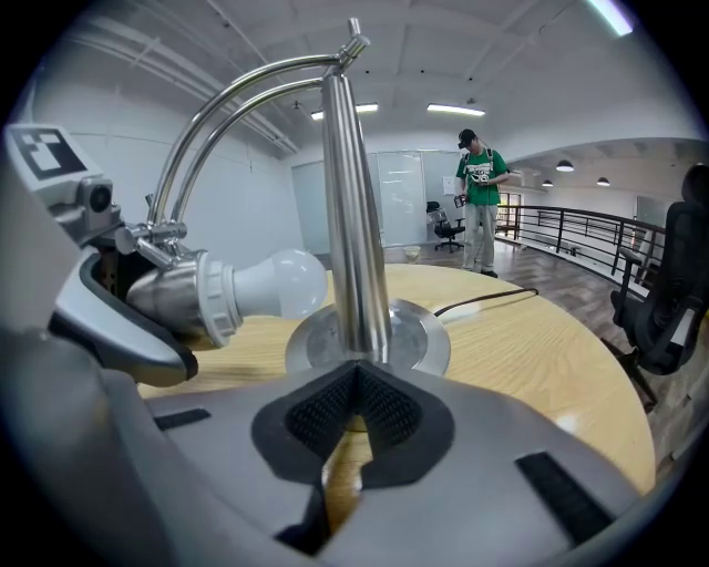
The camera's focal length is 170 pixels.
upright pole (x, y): (351, 222)
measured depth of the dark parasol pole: can't see any dark parasol pole
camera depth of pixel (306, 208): 4.24 m
